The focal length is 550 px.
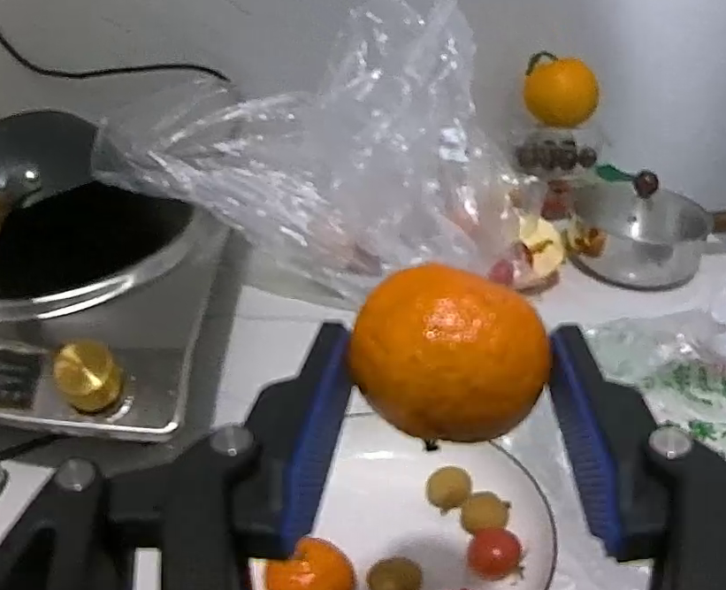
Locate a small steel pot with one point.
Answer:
[644,234]

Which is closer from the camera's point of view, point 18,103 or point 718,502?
point 718,502

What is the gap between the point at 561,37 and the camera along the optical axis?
2.169 feet

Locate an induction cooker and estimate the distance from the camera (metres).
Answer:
(35, 366), 0.303 metres

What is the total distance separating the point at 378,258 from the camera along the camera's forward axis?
469 millimetres

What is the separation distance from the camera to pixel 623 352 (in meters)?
0.357

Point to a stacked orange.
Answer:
(560, 90)

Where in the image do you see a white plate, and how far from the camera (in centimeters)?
[538, 517], 26.6 centimeters

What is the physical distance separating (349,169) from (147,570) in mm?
314

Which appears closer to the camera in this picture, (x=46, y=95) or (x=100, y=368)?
(x=100, y=368)

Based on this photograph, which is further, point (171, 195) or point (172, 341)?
point (171, 195)

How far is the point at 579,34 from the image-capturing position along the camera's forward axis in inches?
26.03

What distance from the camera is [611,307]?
483 mm

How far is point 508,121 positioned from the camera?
717 mm

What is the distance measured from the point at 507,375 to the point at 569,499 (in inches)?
8.77

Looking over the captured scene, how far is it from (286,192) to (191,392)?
19.9 centimetres

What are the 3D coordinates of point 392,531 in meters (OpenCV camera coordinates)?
(0.012, 0.137, 0.291)

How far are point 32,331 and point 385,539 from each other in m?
0.264

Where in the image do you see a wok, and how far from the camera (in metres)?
(7, 162), 0.402 metres

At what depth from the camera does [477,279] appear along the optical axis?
11.5 cm

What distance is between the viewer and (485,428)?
0.108 m

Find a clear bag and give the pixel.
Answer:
(361,145)

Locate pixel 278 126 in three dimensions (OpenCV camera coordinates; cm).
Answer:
(-8.8, -16.7, 52.4)
